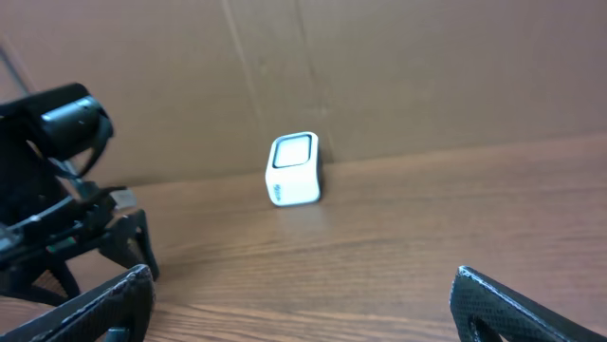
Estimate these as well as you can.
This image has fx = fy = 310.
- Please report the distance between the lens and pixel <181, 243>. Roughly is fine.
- 52 cm.
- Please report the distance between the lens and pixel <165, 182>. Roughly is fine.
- 83 cm.
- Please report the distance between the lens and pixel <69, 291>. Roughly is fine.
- 33 cm.
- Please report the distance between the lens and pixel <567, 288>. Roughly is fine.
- 27 cm.
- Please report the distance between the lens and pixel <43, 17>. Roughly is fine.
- 71 cm.
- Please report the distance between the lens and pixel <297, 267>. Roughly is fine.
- 39 cm.
